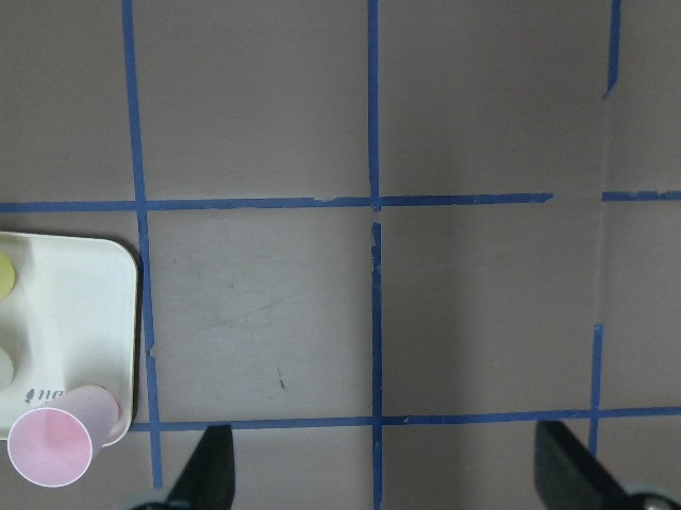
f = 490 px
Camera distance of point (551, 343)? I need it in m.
0.533
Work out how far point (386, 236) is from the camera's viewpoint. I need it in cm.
51.3
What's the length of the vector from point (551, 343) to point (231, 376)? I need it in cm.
34.7
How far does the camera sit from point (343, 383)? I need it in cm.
53.2
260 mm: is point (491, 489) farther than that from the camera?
Yes
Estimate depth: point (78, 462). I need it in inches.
18.0
